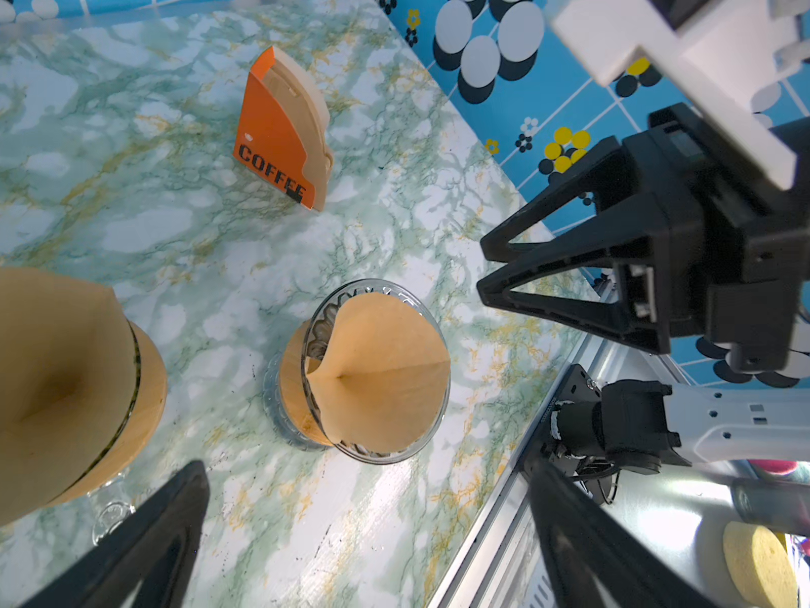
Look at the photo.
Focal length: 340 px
> In an upside-down mirrored copy of this picture, flipped only top to bottom, which half holds the orange filter box at (280, 146): right or left?
Left.
> Should someone behind the camera, looking the same way, grab the orange filter box at (280, 146) with their left or right hand to avoid reaching across their body?
Left.
